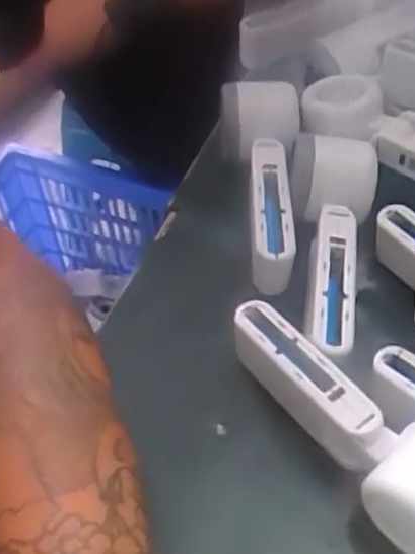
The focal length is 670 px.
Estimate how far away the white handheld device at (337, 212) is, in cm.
41.5
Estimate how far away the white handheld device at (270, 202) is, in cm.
44.5
